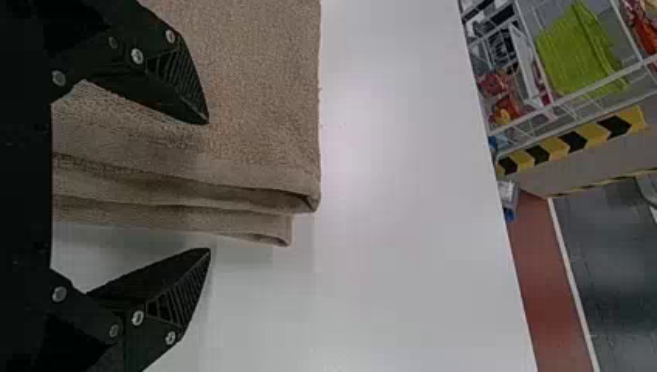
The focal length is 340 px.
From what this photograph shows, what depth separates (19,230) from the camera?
3.65 inches

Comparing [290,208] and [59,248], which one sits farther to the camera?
[290,208]

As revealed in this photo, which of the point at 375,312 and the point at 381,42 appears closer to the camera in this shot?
the point at 375,312

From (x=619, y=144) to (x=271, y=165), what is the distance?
2.37 meters

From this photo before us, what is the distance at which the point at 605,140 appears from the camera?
1.77 meters

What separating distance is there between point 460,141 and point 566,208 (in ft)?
10.55

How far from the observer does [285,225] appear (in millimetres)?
213

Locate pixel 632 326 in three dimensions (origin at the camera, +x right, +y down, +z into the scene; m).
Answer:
(2.645, 1.253, 2.956)

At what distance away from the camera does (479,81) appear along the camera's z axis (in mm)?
1613

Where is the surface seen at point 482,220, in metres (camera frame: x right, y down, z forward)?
(0.176, 0.043, 0.395)

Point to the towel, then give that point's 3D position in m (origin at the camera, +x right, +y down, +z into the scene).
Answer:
[248, 93], at (-0.056, -0.060, 0.222)

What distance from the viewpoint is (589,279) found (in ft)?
9.09

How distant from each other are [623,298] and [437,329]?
389.3 centimetres

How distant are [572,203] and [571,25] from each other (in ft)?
7.70

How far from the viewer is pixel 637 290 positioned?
3373mm

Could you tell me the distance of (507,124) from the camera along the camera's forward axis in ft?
4.70

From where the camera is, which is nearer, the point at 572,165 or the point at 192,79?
the point at 192,79

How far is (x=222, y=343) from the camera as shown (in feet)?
0.61
